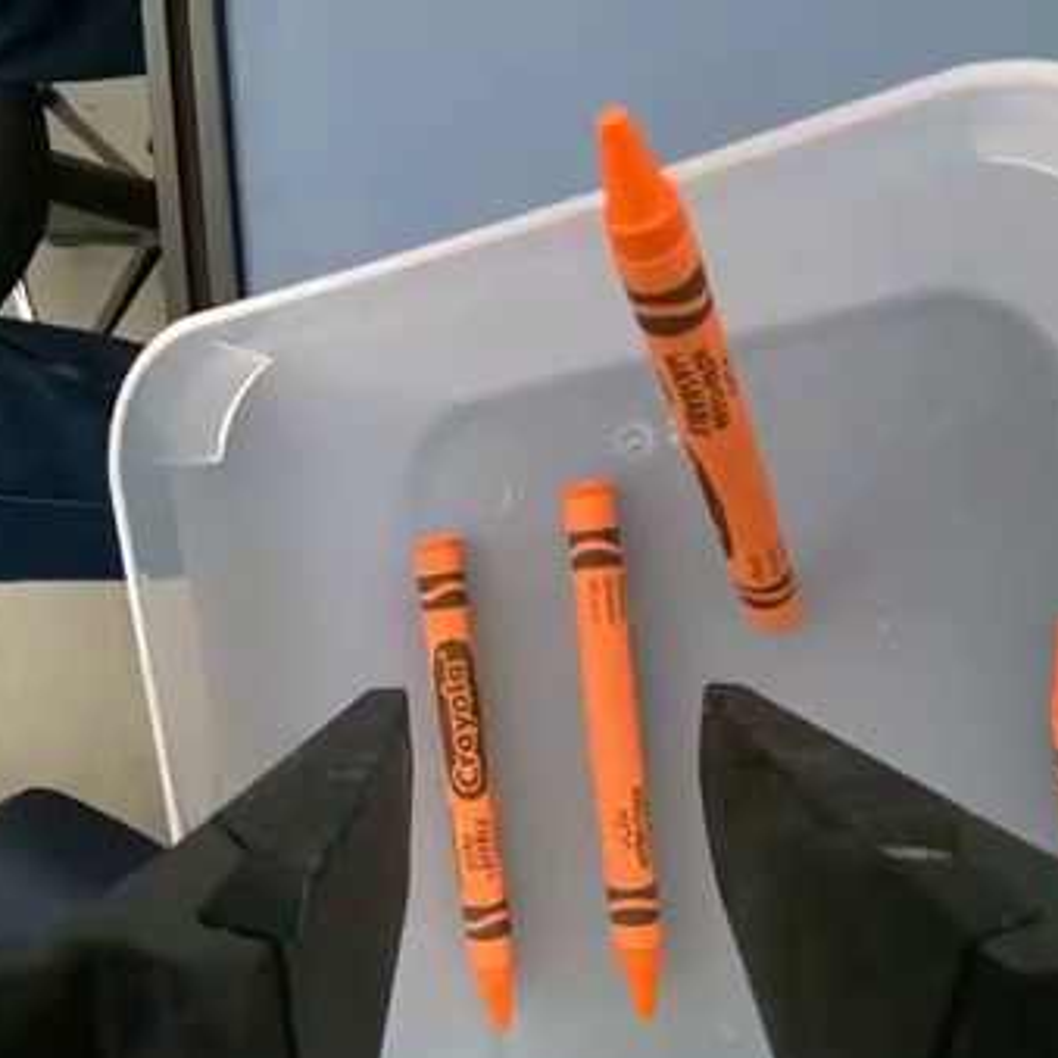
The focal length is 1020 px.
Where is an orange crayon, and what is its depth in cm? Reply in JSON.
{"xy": [591, 497], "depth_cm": 16.8}
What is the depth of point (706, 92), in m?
0.16
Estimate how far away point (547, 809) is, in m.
0.18
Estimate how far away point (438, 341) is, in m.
0.14
